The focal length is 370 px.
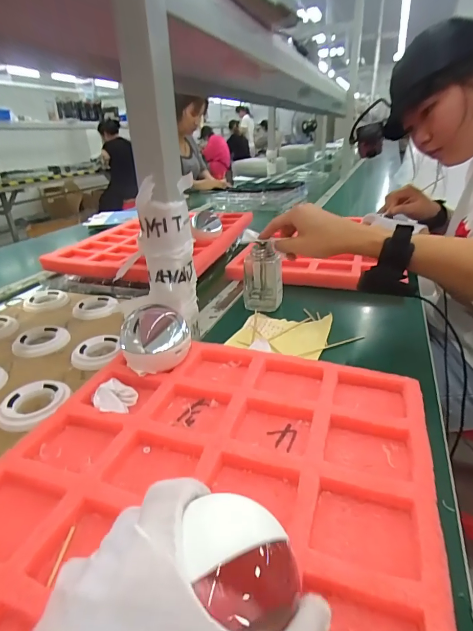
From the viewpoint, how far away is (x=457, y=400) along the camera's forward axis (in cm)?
72.6

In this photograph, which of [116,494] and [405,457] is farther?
[405,457]

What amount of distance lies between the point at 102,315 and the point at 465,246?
1.660ft

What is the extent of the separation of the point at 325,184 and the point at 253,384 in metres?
2.133

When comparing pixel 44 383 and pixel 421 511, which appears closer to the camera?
pixel 421 511

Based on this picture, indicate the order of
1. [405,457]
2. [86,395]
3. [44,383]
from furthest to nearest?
[44,383] → [86,395] → [405,457]

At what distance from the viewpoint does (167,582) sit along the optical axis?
150 millimetres

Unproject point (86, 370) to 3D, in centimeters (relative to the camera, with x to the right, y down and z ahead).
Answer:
(-18.4, 6.7, 44.9)

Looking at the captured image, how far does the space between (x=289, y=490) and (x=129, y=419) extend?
15.4cm

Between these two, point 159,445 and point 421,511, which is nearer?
point 421,511

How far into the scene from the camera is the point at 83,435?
33.9 centimetres

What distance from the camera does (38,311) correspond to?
59.9 centimetres

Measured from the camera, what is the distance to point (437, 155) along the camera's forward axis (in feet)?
2.246

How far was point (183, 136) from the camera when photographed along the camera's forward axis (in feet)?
6.699

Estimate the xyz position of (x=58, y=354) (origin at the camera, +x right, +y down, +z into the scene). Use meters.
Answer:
(-0.236, 0.052, 0.486)

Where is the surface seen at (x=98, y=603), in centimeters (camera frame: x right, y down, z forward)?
(-5.3, 11.1, 14.2)

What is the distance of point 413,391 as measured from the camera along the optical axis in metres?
0.355

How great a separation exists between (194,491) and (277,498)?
0.310 ft

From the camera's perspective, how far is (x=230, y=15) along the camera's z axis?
61.3 cm

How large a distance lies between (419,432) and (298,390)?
0.114 meters

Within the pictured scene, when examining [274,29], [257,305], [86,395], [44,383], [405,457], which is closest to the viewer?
[405,457]

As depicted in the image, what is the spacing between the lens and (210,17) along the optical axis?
59.9cm

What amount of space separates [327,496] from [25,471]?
0.232 m
